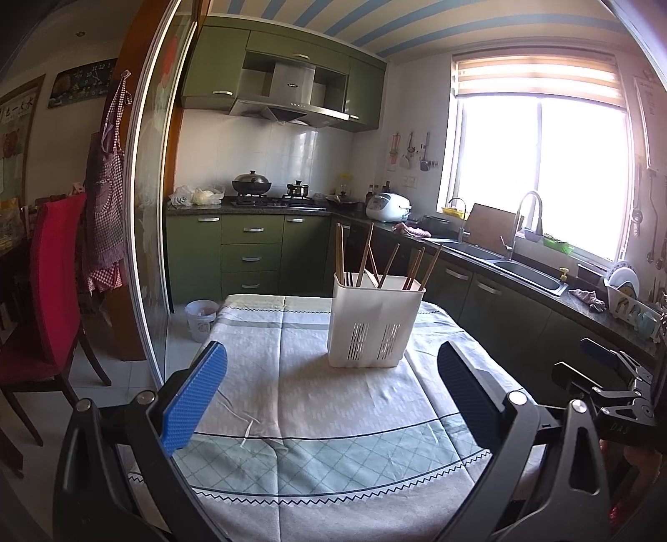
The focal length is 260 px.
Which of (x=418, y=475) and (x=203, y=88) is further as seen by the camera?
(x=203, y=88)

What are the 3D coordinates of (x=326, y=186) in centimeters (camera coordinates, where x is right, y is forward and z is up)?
(-4.9, 247.8, 87.0)

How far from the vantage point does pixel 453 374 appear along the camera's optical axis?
0.092 meters

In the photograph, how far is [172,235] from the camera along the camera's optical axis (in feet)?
4.862

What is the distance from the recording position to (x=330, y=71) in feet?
5.657

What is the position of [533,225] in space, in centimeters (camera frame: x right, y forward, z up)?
(125.8, 121.1, 29.6)

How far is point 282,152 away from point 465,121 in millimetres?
1613

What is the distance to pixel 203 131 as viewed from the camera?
5.724 feet

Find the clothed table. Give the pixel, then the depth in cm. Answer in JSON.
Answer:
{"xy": [317, 417], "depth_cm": 31.6}

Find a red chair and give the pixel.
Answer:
(50, 292)

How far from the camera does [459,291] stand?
1073mm

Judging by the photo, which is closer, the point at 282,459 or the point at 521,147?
the point at 282,459

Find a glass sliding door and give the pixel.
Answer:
(154,234)

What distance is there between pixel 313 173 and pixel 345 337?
7.366ft

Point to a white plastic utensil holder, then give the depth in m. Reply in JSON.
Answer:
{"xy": [373, 323], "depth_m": 0.397}

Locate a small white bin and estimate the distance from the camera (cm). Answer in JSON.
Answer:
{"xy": [201, 319], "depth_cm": 139.5}

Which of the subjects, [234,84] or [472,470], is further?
[234,84]

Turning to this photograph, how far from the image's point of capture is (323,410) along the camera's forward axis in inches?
13.04

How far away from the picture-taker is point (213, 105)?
1.579 metres

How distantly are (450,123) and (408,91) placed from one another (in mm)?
582

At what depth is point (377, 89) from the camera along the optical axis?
1946mm

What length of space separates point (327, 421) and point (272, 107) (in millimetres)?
2064
